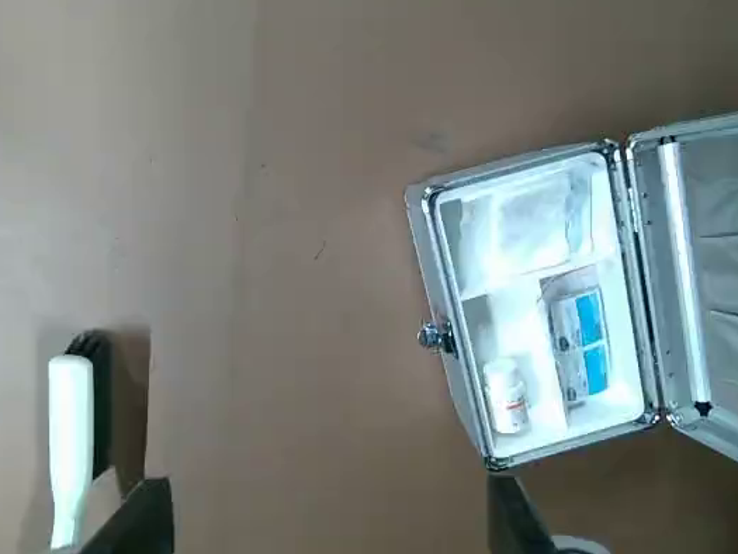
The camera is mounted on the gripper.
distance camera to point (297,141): 519 millimetres.
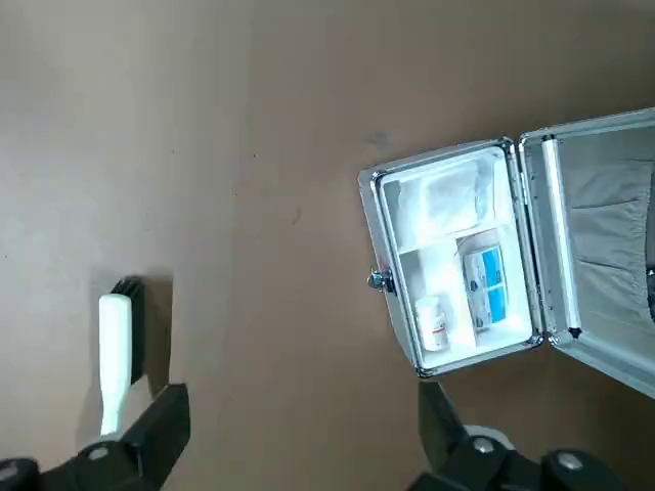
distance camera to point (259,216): 534 millimetres.
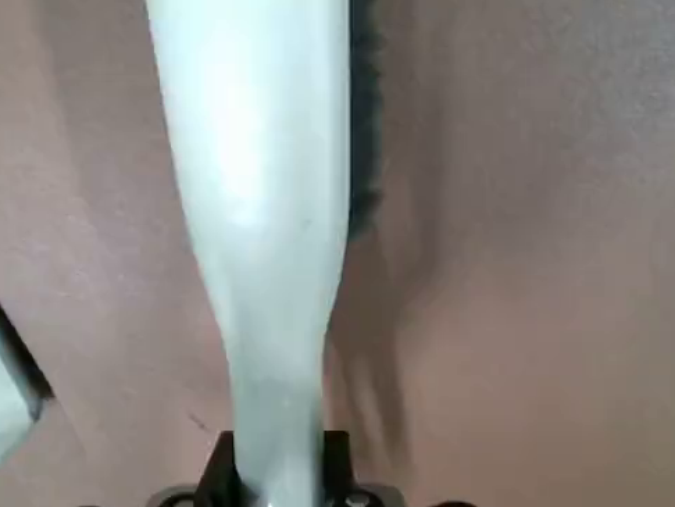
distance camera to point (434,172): 169 millimetres.
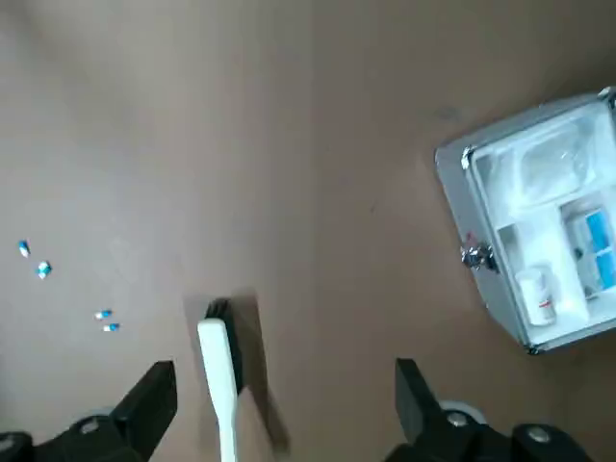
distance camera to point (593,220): 413 millimetres.
